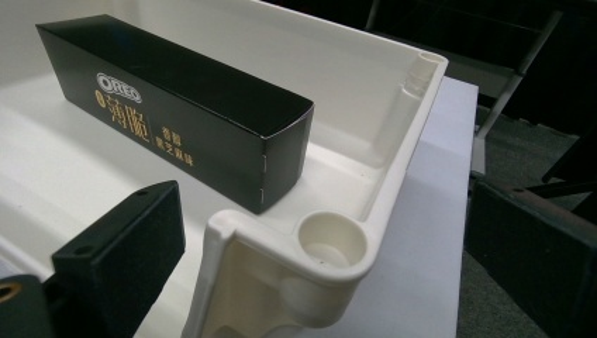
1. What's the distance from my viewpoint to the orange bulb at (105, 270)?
No orange bulb in this image
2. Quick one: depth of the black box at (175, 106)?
16.1 centimeters
